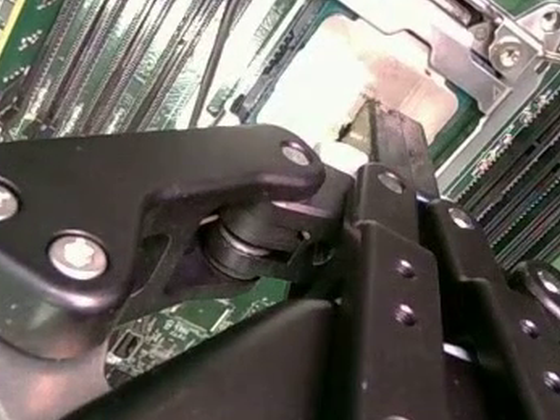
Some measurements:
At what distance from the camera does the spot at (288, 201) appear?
roughly 112 millimeters
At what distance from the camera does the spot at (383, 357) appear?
roughly 76 millimeters
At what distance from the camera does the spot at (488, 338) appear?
roughly 94 millimeters
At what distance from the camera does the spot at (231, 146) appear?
roughly 109 millimeters
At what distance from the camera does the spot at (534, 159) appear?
roughly 179 millimeters
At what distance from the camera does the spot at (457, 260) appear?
roughly 111 millimeters
